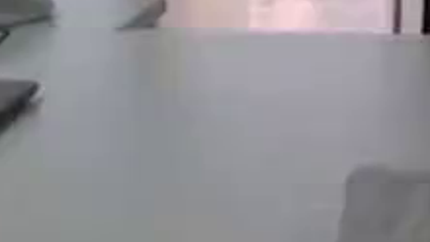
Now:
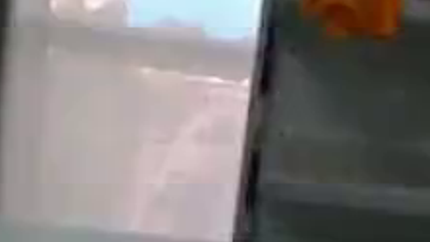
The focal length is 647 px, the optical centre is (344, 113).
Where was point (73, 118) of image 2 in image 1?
out of view
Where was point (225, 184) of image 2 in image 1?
[374, 16]
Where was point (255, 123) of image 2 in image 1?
out of view
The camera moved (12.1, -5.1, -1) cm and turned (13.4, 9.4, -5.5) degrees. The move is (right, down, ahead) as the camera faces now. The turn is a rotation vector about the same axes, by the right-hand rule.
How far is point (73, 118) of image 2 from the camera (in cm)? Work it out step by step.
Match in image 1: out of view, so can't triangulate
Depth by eye: about 172.1 cm
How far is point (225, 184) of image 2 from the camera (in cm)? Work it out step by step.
Match in image 1: (374, 16)
Lens distortion: small
Corrected for the turn = (374, 16) rotated by (-13.4, -9.4, 5.5) degrees = (269, 166)
Parallax in x = 269 - 225 = 44 px
Pixels from centre = 269 - 344 = -75 px
Depth = (focal length * move right - pixels from centre * move ahead) / parallax = (647 * 12.1 - (-75) * (-1)) / 44 = (7828.7 - 75) / 44 = 7753.7 / 44 = 176.2 cm
